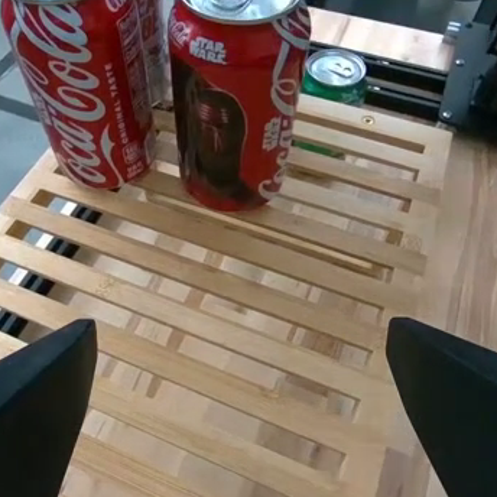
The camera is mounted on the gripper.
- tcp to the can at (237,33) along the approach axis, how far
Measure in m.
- 0.124 meters from the fingertips.
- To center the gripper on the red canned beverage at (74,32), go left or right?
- Left, no doubt.
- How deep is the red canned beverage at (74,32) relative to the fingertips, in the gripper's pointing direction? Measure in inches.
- Around 5.7 inches forward.
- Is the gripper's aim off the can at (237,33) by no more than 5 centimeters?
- No.
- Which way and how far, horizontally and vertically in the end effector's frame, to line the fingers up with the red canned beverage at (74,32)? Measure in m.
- You'd move 0.072 meters left and 0.081 meters up.
